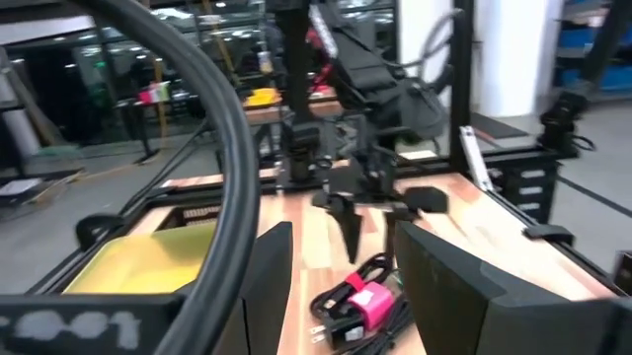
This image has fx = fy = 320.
Need depth of the spot at (375, 267) from the camera. I need it in metres. Roughly 0.42 m.
Is it more than 3 m from the camera to the spot at (24, 85)? (yes/no) Yes.
Is it the spot at (28, 262) or the spot at (406, 46) that's closer to the camera? The spot at (28, 262).
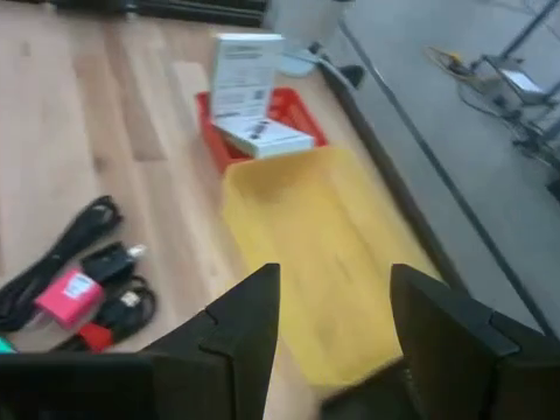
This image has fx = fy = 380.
Need depth of the spot at (289, 211) from the camera. I need it in metres. Roughly 0.50 m.
Is it more than 5 m from the camera to the spot at (436, 174)? (yes/no) No.
Is it the spot at (134, 180) or the spot at (517, 194) that's closer to the camera? The spot at (134, 180).
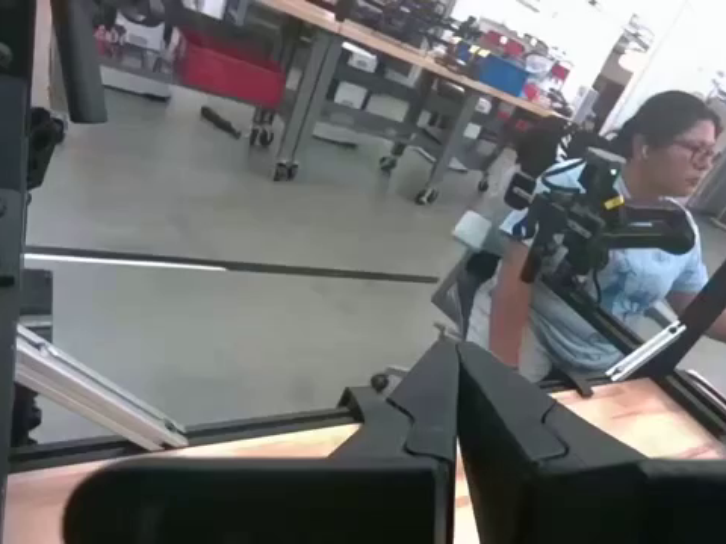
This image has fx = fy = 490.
Need depth of the spot at (542, 103) from the camera. I need it in metres. Roughly 3.16 m.
Is it more than 0.7 m from the camera to the spot at (59, 503)? (yes/no) No.
Is it the spot at (210, 77) or the spot at (454, 97) that's closer to the camera? The spot at (210, 77).
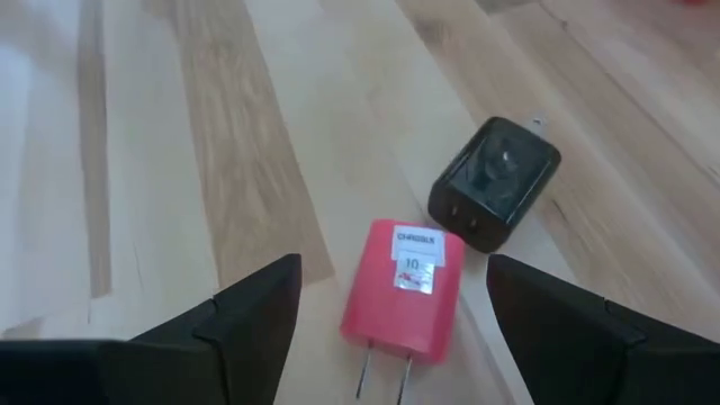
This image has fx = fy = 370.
Need depth of the spot at (237, 84) from the camera. I need it in metres. Roughly 0.20 m.
Is it more than 0.073 m from the camera to the spot at (10, 246)? (yes/no) Yes.
Is it the spot at (70, 83) or the spot at (108, 263) that's closer to the camera? The spot at (108, 263).
